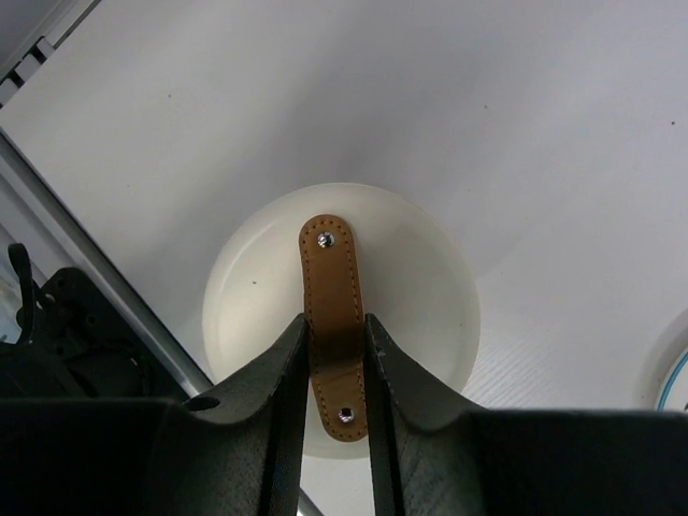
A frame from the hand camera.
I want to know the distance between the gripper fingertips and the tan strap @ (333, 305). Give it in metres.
0.010 metres
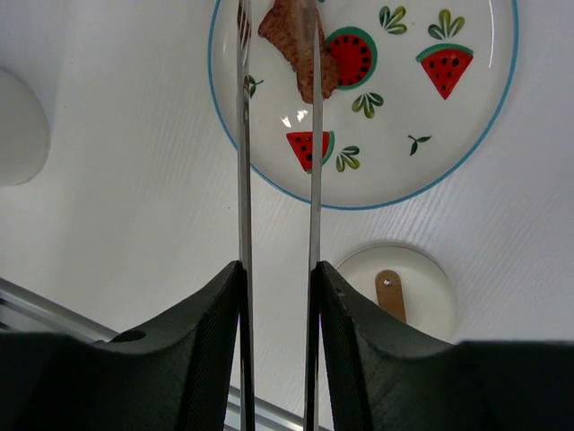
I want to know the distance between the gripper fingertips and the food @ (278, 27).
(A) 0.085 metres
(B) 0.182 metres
B
